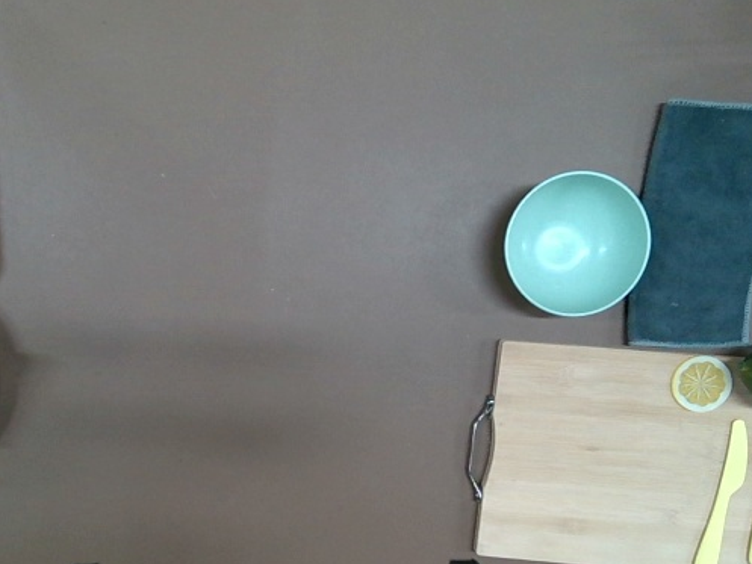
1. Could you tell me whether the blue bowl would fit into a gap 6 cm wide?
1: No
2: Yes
1
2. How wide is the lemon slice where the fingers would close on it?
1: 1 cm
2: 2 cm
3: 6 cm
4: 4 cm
3
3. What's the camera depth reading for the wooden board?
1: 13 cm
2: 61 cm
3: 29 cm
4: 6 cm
2
